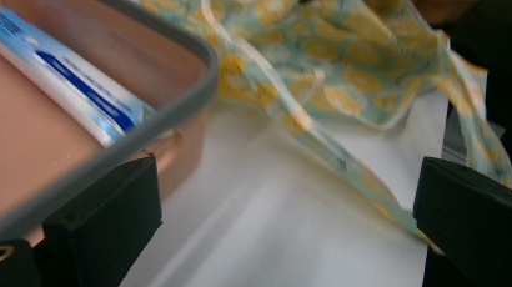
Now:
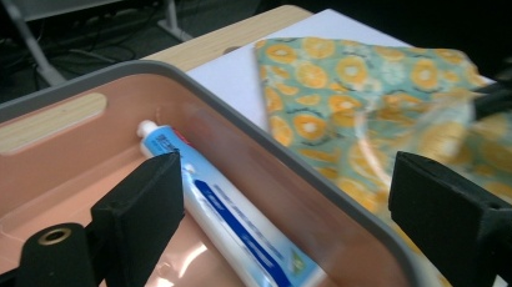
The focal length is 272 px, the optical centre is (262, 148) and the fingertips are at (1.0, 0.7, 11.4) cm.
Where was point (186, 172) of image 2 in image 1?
[27, 44]
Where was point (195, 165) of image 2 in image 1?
[40, 40]
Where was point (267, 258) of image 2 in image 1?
[114, 110]
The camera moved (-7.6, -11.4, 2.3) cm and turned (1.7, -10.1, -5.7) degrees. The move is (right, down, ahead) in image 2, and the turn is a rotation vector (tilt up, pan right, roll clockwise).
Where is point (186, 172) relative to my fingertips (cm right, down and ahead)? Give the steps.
Same point in image 1: (27, 44)
Lens distortion: small
Without the rotation = (27, 44) rotated by (-1.7, 10.1, 5.7) degrees = (111, 47)
Shift in y = 47 − 172 = -125 px
Pixels from centre = 47 − 148 = -101 px
Depth = (focal length × move down − pixels from centre × move ahead) / shift = (272 × (-11.4) − (-101) × 2.3) / (-125) = (-3100.8 − (-232.3)) / (-125) = -2868.5 / (-125) = 22.9 cm
Right of the camera = (x − centre x) × depth / focal length = (186 − 262) × 22.9 / 272 = -6.4 cm
Down from the camera = (y − centre y) × depth / focal length = (172 − 148) × 22.9 / 272 = 2.0 cm
Offset = (right, down, depth) − fingertips = (-6.4, 2.0, 22.9) − (1.0, 0.7, 11.4) = (-7.4, 1.3, 11.5) cm
Between the fingers? no
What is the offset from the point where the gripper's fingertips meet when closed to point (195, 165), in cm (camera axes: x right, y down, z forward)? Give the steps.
Same point in image 1: (40, 40)
Lens distortion: small
Without the rotation = (40, 40) rotated by (-1.7, 10.1, 5.7) degrees = (122, 44)
Shift in y = 44 − 165 = -121 px
Pixels from centre = 44 − 148 = -104 px
Depth = (focal length × move down − pixels from centre × move ahead) / shift = (272 × (-11.4) − (-104) × 2.3) / (-121) = (-3100.8 − (-239.2)) / (-121) = -2861.6 / (-121) = 23.6 cm
Right of the camera = (x − centre x) × depth / focal length = (195 − 262) × 23.6 / 272 = -5.8 cm
Down from the camera = (y − centre y) × depth / focal length = (165 − 148) × 23.6 / 272 = 1.5 cm
Offset = (right, down, depth) − fingertips = (-5.8, 1.5, 23.6) − (1.0, 0.7, 11.4) = (-6.8, 0.8, 12.2) cm
Between the fingers? no
